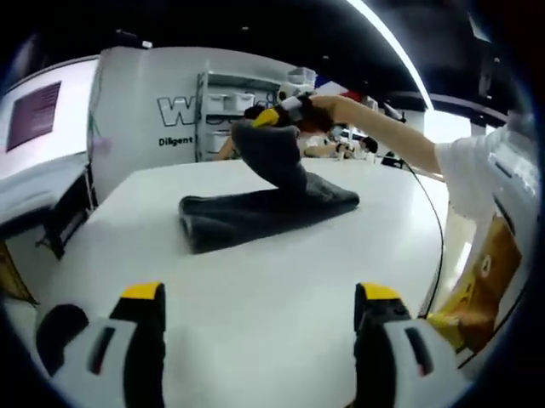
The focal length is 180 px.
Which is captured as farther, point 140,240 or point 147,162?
point 147,162

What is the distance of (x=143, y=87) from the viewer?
1600 mm

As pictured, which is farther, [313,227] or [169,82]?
[169,82]

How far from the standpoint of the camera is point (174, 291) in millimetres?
156

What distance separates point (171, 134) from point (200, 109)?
55.4 cm

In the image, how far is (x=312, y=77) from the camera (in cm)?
275.4

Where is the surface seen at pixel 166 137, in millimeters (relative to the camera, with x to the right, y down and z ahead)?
(-1430, -939, 2082)

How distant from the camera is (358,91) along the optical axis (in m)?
4.14

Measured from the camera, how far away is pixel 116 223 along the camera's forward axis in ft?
0.92

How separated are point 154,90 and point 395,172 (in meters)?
3.02

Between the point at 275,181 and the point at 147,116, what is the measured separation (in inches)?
98.37

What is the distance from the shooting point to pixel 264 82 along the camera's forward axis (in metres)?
2.25

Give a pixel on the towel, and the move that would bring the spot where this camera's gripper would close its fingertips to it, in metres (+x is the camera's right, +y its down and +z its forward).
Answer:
(256,217), offset (-0.018, -0.030, 0.164)

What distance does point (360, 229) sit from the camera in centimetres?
30.8

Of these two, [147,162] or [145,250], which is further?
[147,162]

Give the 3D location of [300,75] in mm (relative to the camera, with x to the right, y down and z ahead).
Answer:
(571, -2397, 2661)

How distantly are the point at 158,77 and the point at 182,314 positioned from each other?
9.312 feet

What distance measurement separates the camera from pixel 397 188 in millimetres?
676
